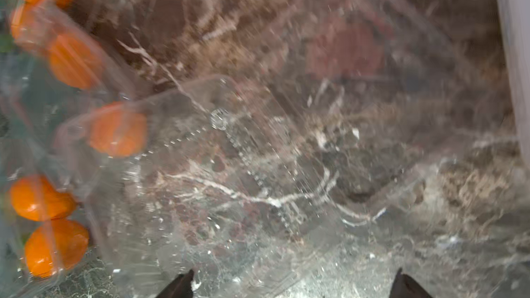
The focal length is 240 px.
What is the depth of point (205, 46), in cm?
26.0
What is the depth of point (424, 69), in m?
0.187
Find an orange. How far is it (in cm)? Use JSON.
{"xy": [59, 240], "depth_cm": 27.4}
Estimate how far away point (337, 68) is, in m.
0.211
